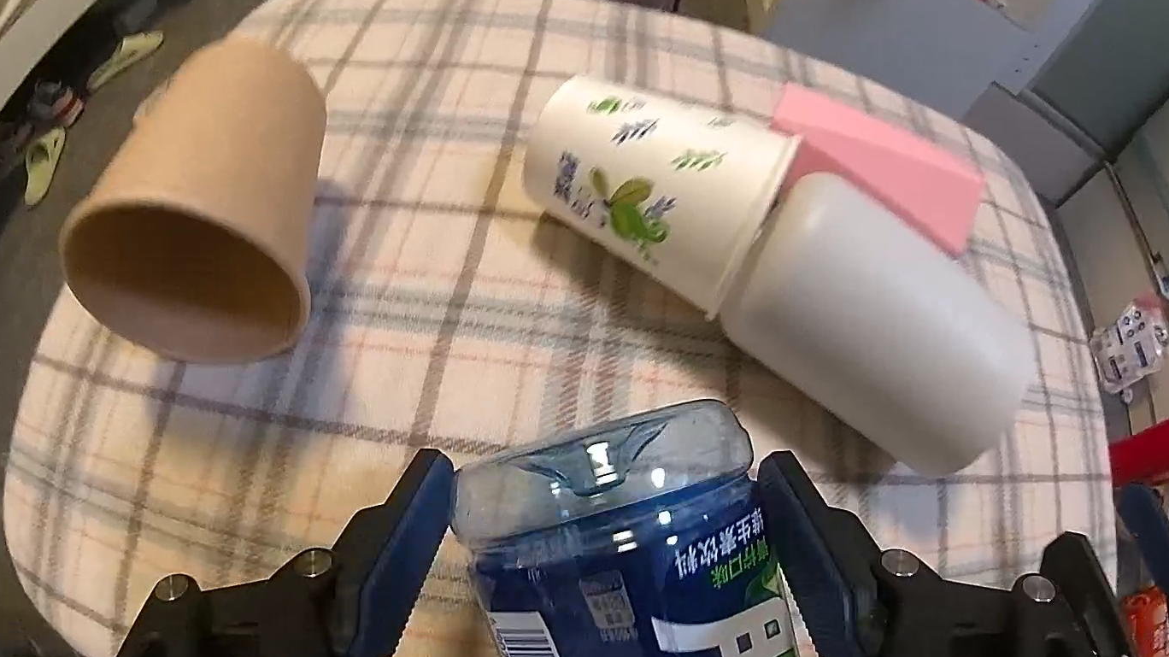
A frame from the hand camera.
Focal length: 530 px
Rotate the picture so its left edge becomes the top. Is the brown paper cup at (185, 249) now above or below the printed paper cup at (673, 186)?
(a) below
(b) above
b
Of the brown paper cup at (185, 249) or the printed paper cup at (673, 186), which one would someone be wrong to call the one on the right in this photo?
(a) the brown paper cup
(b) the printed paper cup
a
